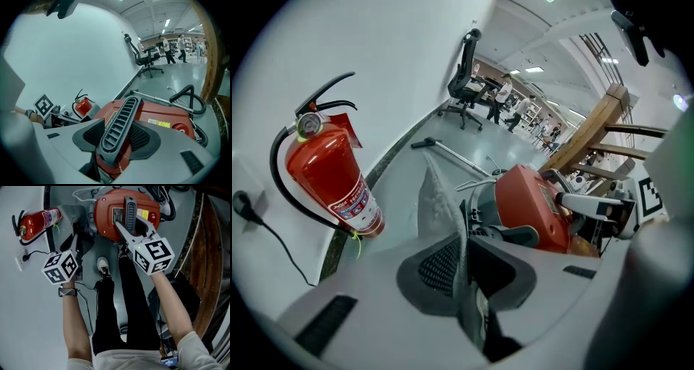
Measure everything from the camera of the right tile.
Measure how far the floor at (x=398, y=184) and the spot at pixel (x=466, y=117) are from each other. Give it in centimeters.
163.1
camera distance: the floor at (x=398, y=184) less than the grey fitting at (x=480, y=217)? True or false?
False.
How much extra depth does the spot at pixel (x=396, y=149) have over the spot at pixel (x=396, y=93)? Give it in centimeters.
23.5
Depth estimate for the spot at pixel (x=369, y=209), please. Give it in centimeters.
23.8
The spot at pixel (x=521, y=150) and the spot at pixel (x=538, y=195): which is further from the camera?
spot at pixel (x=521, y=150)
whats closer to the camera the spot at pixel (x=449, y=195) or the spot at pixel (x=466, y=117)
spot at pixel (x=449, y=195)
